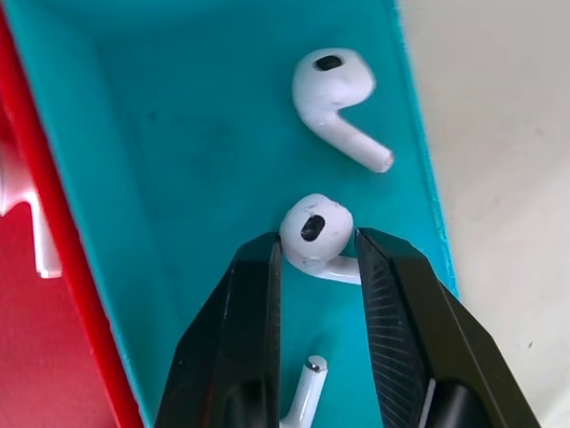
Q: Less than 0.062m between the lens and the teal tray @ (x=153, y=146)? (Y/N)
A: N
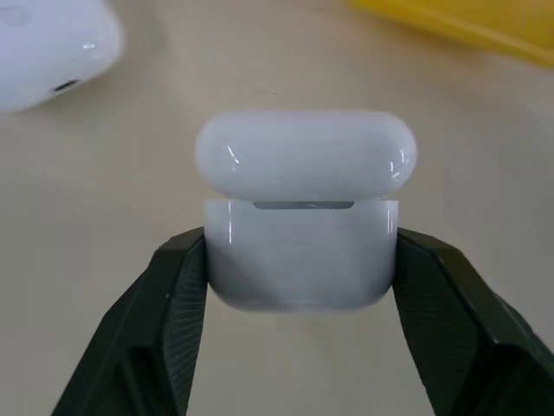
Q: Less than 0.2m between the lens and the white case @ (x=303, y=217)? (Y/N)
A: Y
